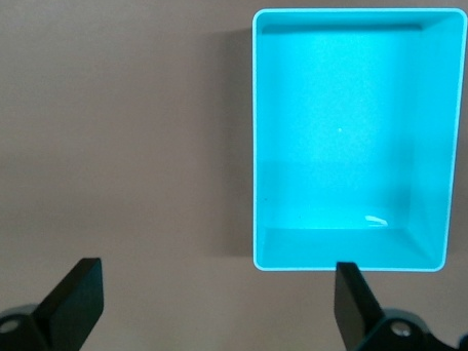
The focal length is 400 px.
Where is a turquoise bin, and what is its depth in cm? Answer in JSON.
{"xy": [356, 86], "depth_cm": 54.7}
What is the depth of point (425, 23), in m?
0.509
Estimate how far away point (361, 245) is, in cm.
53.6
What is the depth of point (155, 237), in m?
0.597
